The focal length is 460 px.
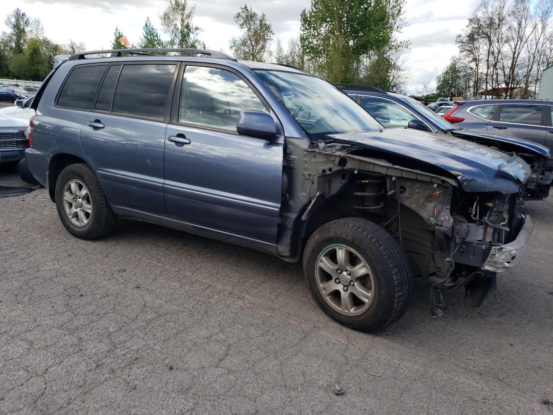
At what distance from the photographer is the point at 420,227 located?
10.9 ft

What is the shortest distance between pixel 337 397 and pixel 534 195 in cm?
510

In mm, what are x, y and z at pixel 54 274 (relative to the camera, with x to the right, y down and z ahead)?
(-1938, 587, 4000)

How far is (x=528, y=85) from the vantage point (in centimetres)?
4275

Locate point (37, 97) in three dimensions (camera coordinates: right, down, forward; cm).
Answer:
(-299, -138, 573)

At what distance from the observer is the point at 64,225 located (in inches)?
195

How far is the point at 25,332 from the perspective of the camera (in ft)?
10.1

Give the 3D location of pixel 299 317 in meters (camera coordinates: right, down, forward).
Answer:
(0.17, 0.82, 3.43)

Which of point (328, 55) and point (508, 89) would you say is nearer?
point (328, 55)

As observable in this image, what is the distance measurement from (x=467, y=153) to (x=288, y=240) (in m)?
1.46

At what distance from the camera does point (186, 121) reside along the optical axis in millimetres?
3957

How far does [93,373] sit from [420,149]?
257cm

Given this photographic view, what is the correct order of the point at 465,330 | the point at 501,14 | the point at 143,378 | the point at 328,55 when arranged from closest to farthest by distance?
the point at 143,378, the point at 465,330, the point at 328,55, the point at 501,14

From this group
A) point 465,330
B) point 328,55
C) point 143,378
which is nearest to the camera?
point 143,378

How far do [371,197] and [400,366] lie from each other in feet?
3.83

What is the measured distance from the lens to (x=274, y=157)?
3428 mm

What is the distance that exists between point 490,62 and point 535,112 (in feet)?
138

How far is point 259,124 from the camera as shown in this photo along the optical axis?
3348 mm

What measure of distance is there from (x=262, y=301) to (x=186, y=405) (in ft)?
4.31

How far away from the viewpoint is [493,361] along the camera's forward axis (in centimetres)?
298

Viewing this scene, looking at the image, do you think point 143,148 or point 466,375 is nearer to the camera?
point 466,375

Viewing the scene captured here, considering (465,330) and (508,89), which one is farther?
(508,89)

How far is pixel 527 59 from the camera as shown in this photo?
44.2 meters
